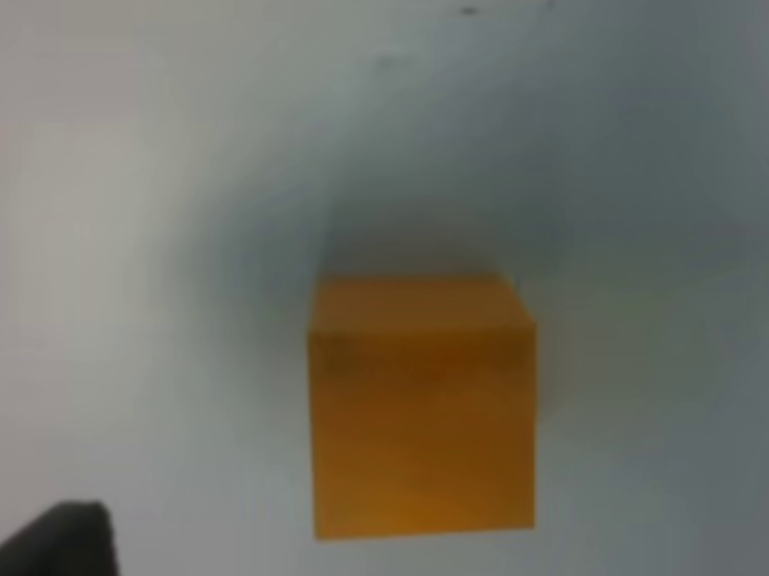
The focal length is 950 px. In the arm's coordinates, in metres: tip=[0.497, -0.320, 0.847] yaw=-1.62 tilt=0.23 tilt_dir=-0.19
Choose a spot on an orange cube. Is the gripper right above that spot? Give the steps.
Orange cube: pixel (422, 363)
Going straight down, the gripper lands at: (434, 427)
Error right in the image ≈ -0.003 m
Error up in the image ≈ 0.011 m
Image right, in the arm's axes = (cos(yaw), sin(yaw)) = (cos(-1.62), sin(-1.62)) = (-0.049, -0.999)
Image up, in the arm's axes = (-sin(yaw), cos(yaw)) = (0.999, -0.049)
Move = error right · image right + error up · image up = -0.003 · (-0.049, -0.999) + 0.011 · (0.999, -0.049) = (0.011, 0.002) m
Goal = tip + move = (0.497, -0.320) + (0.011, 0.002) = (0.508, -0.318) m
Distance to move = √(0.011² + 0.002²) = 0.011 m
Lined up (within 0.02 m)? 0.011 < 0.02, so yes
